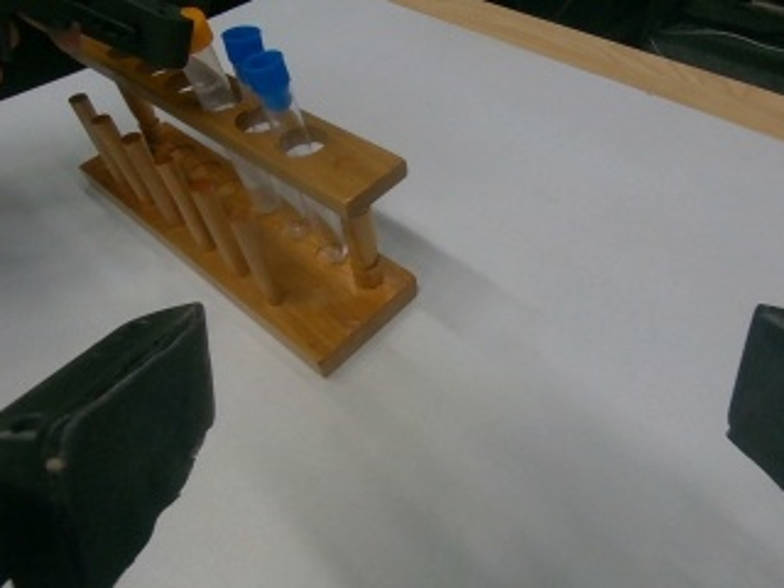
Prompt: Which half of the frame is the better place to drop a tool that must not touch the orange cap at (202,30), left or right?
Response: right

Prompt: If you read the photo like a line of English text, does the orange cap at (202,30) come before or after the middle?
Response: before

